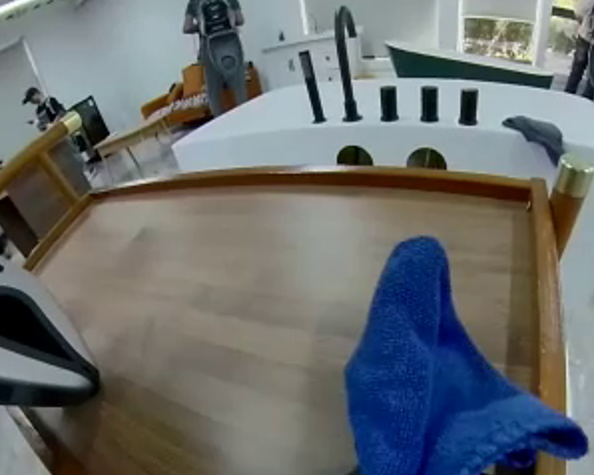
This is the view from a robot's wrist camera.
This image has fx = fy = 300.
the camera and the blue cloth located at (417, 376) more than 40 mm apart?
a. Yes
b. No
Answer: a.
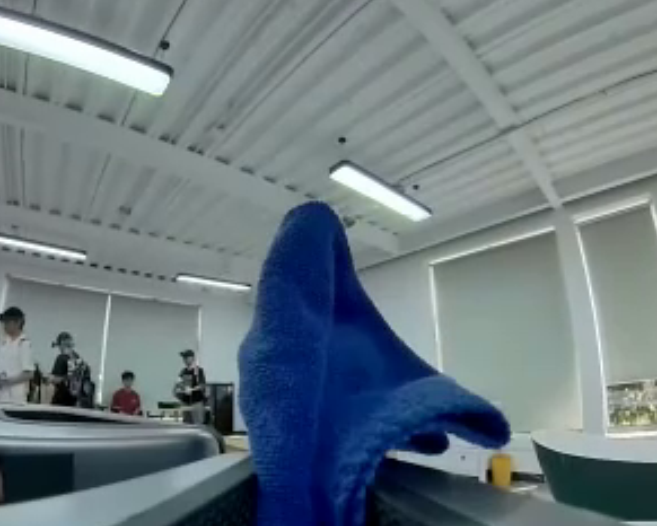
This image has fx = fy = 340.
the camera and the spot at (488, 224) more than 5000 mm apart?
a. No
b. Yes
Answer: a.
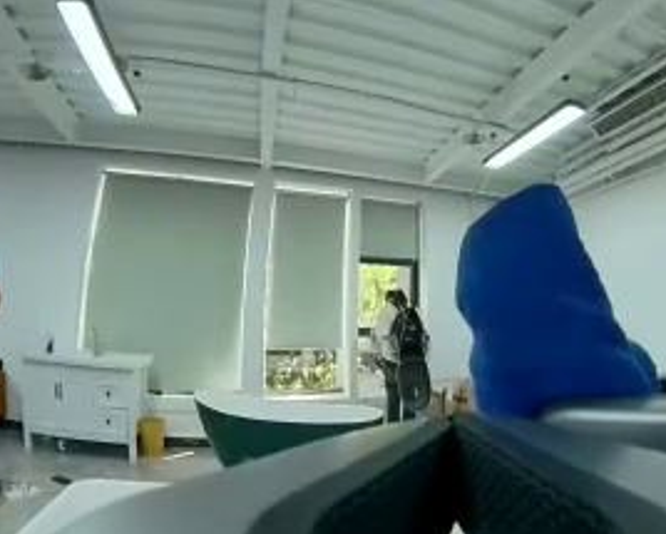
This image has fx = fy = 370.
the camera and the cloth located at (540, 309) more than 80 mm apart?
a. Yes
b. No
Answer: a.
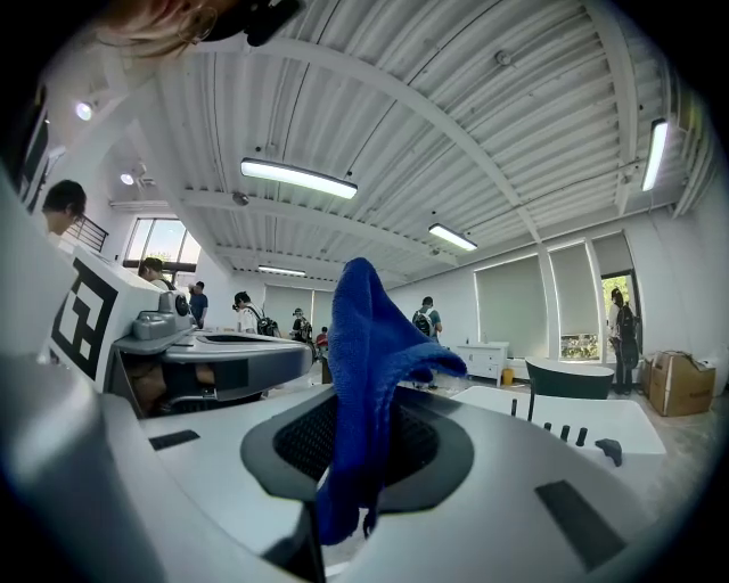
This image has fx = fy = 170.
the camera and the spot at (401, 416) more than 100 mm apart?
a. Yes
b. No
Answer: b.
